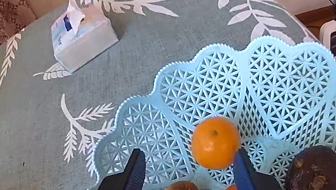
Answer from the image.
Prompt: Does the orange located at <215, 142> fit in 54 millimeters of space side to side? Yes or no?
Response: yes

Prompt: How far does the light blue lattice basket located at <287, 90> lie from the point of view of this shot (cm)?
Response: 17.3 centimeters

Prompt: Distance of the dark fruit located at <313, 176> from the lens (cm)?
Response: 12.5 centimeters

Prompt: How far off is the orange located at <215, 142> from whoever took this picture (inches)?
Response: 5.4 inches

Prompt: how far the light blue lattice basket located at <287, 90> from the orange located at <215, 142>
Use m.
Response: 0.078 meters

